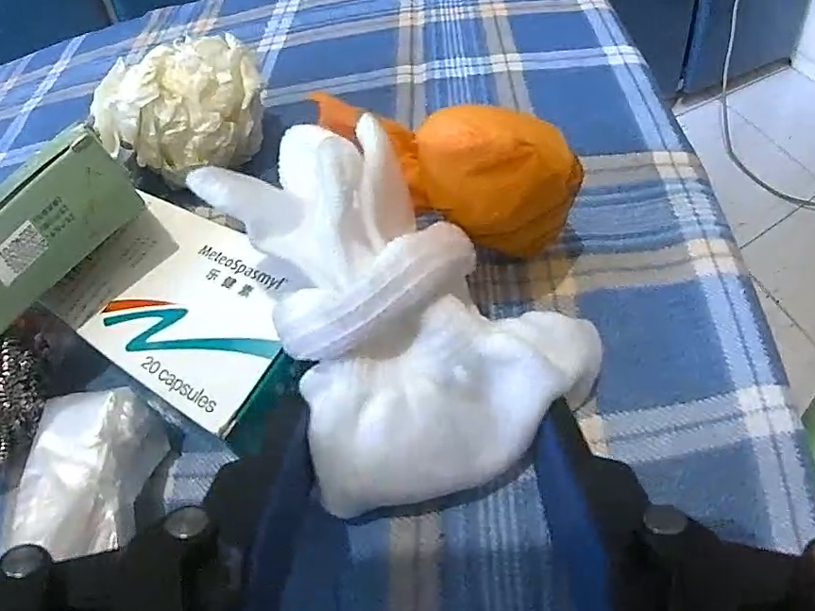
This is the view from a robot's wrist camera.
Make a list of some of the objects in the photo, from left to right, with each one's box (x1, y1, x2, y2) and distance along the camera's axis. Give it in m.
1. white plastic bag: [8, 388, 169, 561], 0.109 m
2. cream crumpled ball: [92, 33, 263, 186], 0.162 m
3. orange plastic bag: [310, 93, 584, 258], 0.112 m

